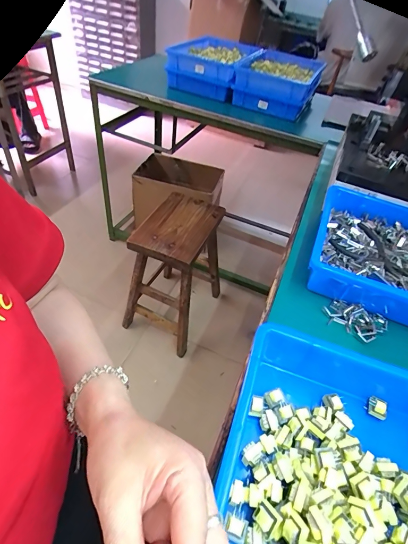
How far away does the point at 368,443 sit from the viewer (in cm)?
34.4

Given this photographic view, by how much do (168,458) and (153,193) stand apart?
1261mm

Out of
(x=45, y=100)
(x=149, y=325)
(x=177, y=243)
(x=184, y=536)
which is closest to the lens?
(x=184, y=536)

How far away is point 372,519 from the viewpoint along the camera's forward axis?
0.261 metres

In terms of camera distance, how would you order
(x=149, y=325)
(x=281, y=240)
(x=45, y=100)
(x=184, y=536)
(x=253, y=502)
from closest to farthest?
(x=184, y=536) < (x=253, y=502) < (x=149, y=325) < (x=281, y=240) < (x=45, y=100)

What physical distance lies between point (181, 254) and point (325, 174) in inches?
16.89

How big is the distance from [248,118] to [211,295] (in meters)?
0.715

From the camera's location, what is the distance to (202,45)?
1158 millimetres

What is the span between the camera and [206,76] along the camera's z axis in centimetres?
100.5

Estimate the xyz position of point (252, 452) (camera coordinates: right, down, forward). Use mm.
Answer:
(46, 172, 303)

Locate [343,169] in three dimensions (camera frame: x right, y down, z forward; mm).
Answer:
(249, -183, 568)

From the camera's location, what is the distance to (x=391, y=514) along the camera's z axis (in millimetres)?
276

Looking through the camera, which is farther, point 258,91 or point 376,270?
point 258,91

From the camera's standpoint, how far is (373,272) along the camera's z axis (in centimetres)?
44.4

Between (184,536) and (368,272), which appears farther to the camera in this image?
(368,272)

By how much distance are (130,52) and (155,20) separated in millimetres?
263

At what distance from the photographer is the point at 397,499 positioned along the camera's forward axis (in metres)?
0.286

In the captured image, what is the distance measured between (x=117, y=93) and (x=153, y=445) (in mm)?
1141

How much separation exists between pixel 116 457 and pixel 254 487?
0.144 metres

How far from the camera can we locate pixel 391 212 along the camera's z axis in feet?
1.922

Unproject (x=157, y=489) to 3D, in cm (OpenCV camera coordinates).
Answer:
(-2.7, 12.7, 18.7)

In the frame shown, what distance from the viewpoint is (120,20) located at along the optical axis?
2105 mm
